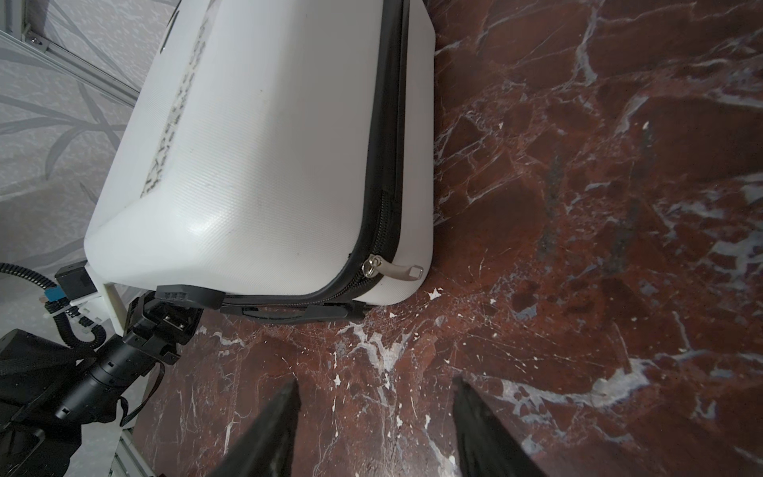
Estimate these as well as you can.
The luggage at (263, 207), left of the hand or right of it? The side of the gripper that the luggage at (263, 207) is on is the left.
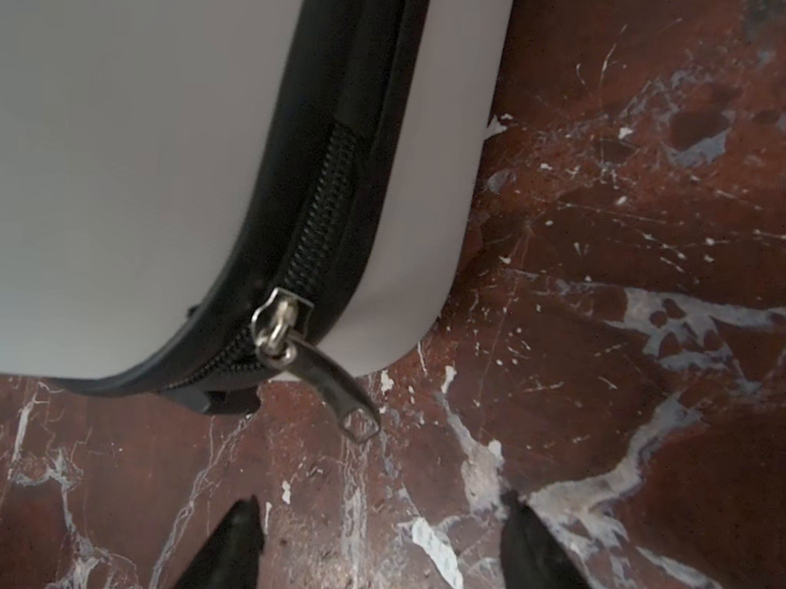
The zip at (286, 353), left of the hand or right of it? The side of the gripper that the zip at (286, 353) is on is the left.
